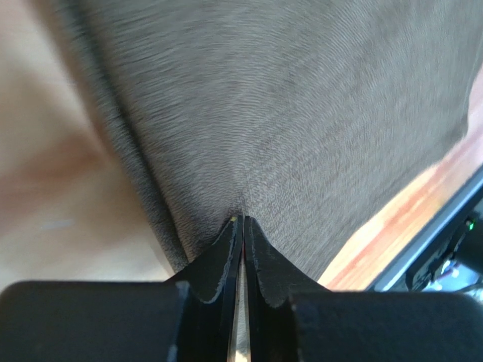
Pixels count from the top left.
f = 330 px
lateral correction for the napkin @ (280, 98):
right
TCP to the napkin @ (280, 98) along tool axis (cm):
3.6
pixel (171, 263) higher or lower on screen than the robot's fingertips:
lower
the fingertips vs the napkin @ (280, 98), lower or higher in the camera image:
lower
